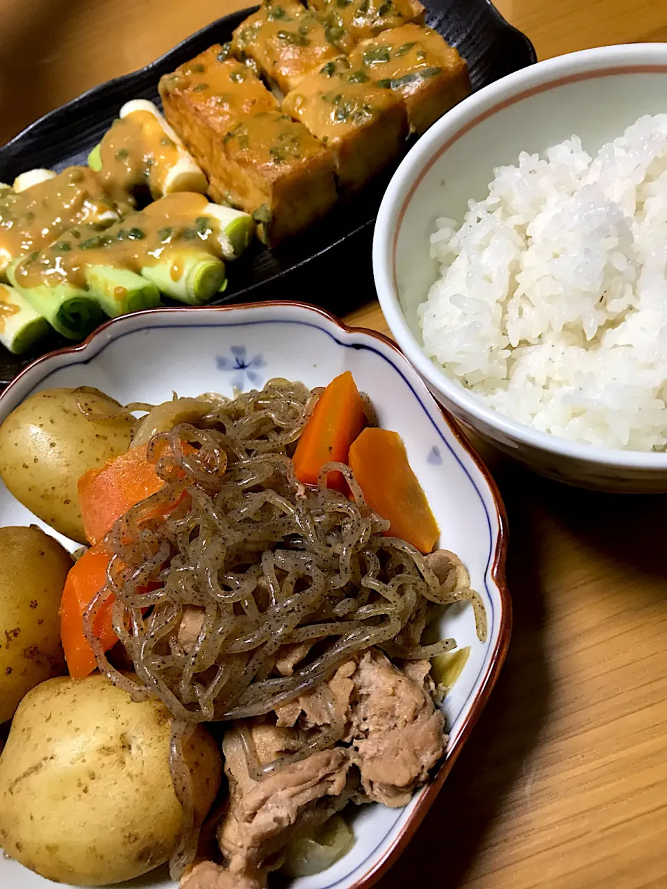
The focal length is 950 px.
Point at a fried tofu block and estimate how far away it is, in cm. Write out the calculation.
Pixel: (350, 120)
Opposite edges: (311, 72), (386, 164)
Span in pixels = √((386 − 311)² + (164 − 72)²) = 119 px
Actual span ≈ 4.5 cm
Distance from the camera = focal length × actual span / span in pixels = 950 × 4.5 / 119 = 35.9 cm
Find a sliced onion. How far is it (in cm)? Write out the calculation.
Pixel: (318, 849)
Opposite edges: (282, 872), (349, 828)
Span in pixels = √((349 − 282)² + (872 − 828)²) = 80 px
Actual span ≈ 2.1 cm
Distance from the camera = focal length × actual span / span in pixels = 950 × 2.1 / 80 = 24.9 cm
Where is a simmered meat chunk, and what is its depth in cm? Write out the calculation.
Pixel: (380, 723)
Opposite edges: (333, 676), (429, 769)
Span in pixels = √((429 − 333)² + (769 − 676)²) = 134 px
Actual span ≈ 3.4 cm
Distance from the camera = focal length × actual span / span in pixels = 950 × 3.4 / 134 = 24.1 cm
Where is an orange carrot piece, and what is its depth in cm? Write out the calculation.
Pixel: (78, 605)
Opposite edges: (79, 676), (92, 546)
Span in pixels = √((92 − 79)² + (676 − 546)²) = 131 px
Actual span ≈ 3.7 cm
Distance from the camera = focal length × actual span / span in pixels = 950 × 3.7 / 131 = 26.8 cm
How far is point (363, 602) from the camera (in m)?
0.264
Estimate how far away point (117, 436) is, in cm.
30.1
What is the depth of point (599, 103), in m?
0.286
